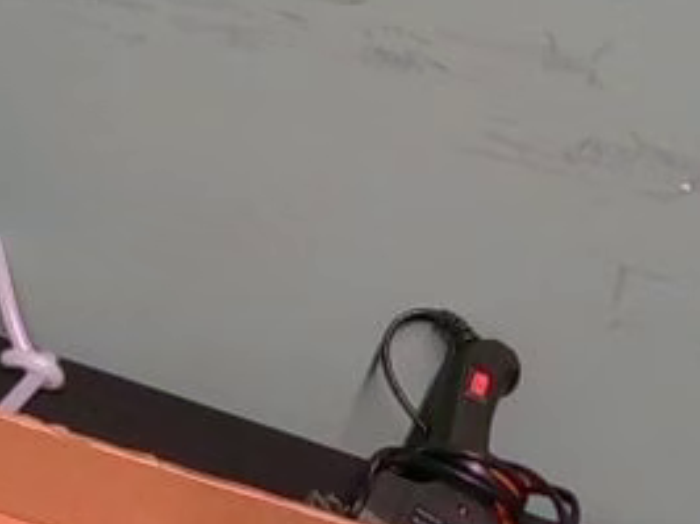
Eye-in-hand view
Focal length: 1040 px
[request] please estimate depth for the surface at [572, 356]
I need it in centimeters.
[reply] 41.7 centimeters
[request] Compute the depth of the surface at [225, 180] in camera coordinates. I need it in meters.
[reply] 0.418 meters
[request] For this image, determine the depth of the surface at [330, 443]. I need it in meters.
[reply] 0.453 meters
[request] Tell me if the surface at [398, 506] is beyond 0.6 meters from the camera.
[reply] No
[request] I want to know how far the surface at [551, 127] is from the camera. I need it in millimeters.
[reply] 386 millimeters
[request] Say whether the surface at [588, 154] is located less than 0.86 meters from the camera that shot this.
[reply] Yes
